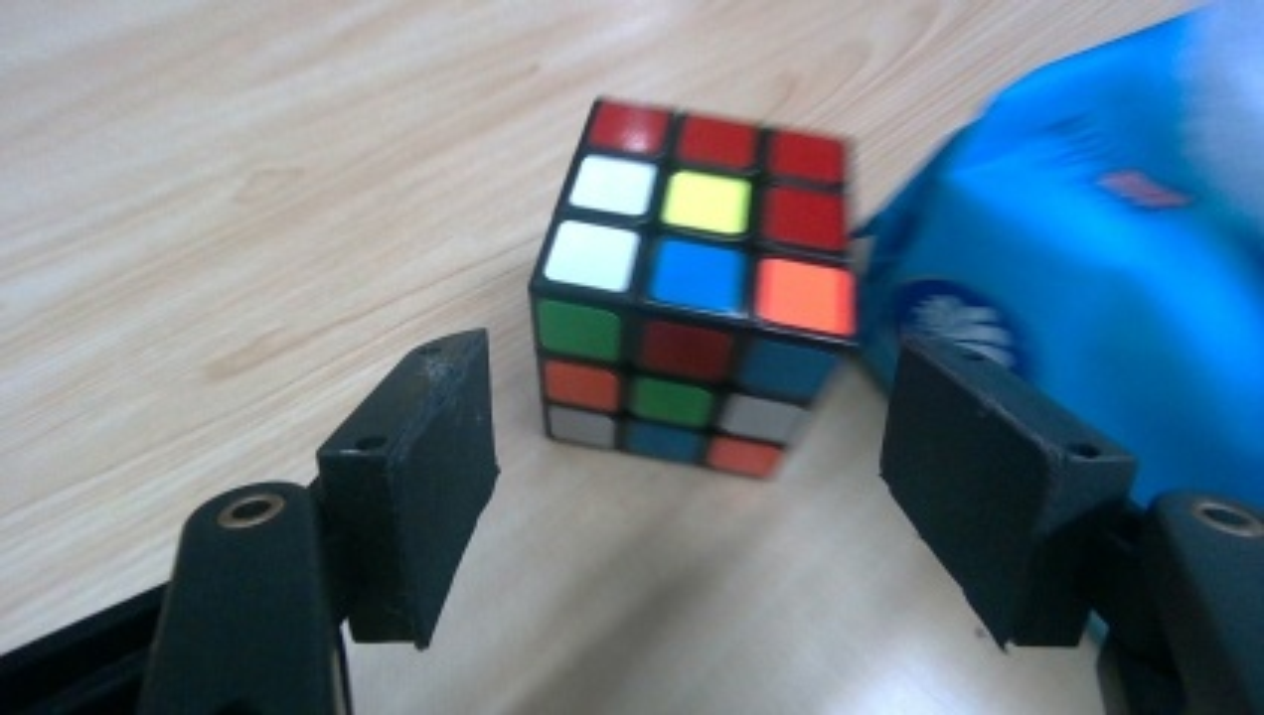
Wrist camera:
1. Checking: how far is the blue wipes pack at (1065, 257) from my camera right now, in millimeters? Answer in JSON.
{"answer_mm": 116}
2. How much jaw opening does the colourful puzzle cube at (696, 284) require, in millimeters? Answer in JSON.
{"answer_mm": 56}
